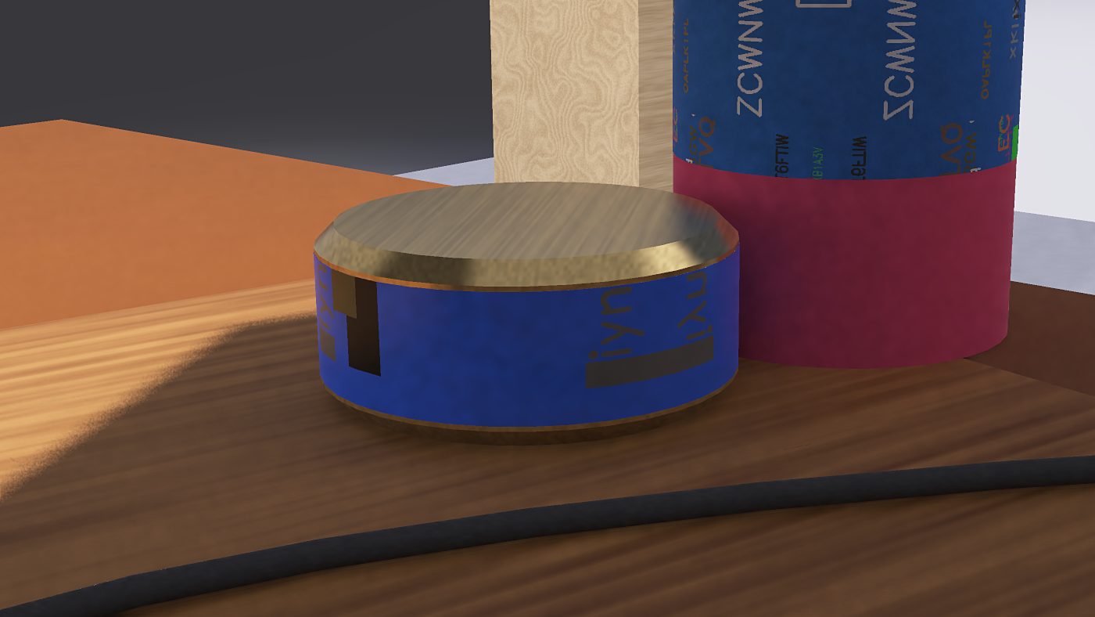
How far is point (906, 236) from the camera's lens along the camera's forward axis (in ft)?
1.124

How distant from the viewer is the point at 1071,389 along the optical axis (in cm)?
33.4

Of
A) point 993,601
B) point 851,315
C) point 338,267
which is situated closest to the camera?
point 993,601

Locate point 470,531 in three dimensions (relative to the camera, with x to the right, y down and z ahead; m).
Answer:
(-0.012, 0.034, 0.258)

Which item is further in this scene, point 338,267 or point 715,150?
point 715,150

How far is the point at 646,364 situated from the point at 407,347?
0.143 feet

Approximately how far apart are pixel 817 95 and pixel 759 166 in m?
0.019

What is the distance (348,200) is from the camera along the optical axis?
21.40 inches

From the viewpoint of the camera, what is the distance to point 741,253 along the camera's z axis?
0.353m

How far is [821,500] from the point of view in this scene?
0.272m

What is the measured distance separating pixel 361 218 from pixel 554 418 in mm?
64

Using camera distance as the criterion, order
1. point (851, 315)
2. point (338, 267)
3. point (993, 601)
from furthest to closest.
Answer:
1. point (851, 315)
2. point (338, 267)
3. point (993, 601)

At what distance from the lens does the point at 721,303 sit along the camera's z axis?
317 millimetres

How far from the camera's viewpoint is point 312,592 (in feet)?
0.804

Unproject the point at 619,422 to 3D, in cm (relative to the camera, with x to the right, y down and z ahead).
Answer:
(1.3, 2.1, 30.4)

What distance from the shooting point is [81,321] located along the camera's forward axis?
1.307 ft

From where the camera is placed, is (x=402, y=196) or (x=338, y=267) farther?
(x=402, y=196)

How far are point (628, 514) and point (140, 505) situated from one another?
8.3 centimetres

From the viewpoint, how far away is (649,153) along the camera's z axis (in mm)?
2139

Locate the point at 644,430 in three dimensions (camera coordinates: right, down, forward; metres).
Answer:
(0.018, 0.023, 0.312)

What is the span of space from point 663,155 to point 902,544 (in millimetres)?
1918

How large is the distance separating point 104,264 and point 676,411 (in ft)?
0.689

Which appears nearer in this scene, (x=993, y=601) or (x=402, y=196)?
(x=993, y=601)
